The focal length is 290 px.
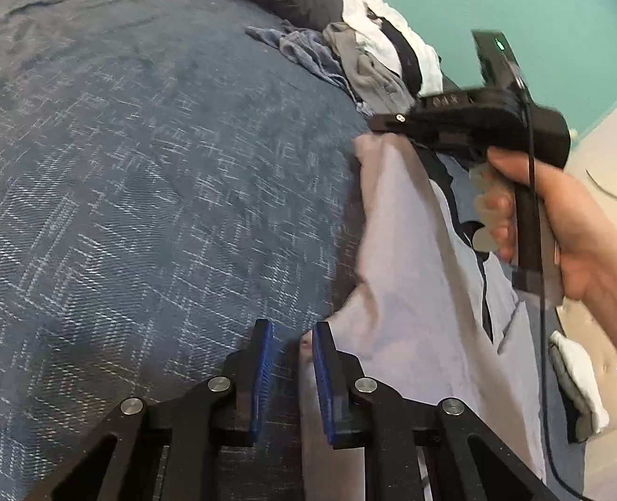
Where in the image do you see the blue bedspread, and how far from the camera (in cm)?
(126, 195), 11.4 cm

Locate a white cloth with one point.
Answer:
(581, 382)

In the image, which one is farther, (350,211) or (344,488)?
(350,211)

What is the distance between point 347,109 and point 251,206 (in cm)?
27.2

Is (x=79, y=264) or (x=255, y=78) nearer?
(x=79, y=264)

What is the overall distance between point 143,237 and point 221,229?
41 millimetres

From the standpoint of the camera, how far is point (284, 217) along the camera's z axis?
0.574ft

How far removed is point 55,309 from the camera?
0.073 meters

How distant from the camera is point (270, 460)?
10.0 centimetres

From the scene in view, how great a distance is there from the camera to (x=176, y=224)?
0.413 feet

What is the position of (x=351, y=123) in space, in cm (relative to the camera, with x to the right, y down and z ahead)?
(5.5, -15.9, 34.0)

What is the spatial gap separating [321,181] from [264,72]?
0.162 metres

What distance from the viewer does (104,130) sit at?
0.120m

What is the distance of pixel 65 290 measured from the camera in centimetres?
7.9

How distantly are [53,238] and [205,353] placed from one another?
3.12 inches

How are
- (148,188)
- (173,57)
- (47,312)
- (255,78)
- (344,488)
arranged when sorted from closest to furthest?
(47,312) < (344,488) < (148,188) < (173,57) < (255,78)

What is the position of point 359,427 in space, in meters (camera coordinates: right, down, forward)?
(0.014, 0.046, 0.065)

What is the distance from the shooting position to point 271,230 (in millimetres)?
163

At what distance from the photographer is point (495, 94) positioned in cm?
15.1
